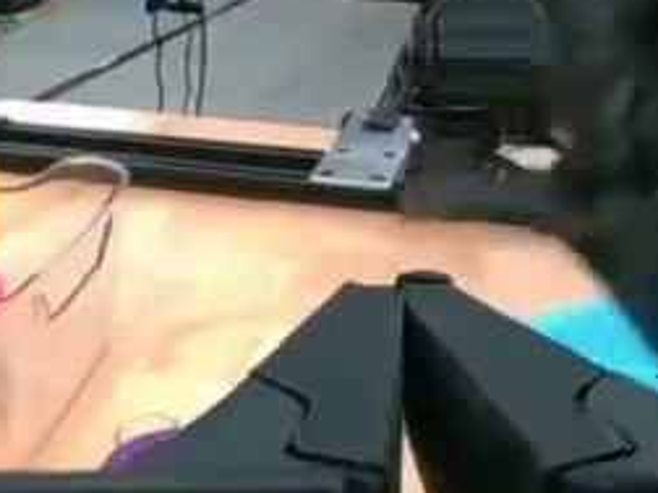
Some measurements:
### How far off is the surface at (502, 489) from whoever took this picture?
approximately 6.8 centimeters

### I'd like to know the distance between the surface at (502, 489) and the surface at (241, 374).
approximately 33.1 centimeters

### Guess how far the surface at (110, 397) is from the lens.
approximately 37.1 centimeters

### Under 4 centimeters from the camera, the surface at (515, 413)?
no

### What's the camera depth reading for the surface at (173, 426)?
approximately 35.9 centimeters

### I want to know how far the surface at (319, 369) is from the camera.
approximately 7.6 centimeters

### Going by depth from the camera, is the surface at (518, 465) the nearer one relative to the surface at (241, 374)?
yes

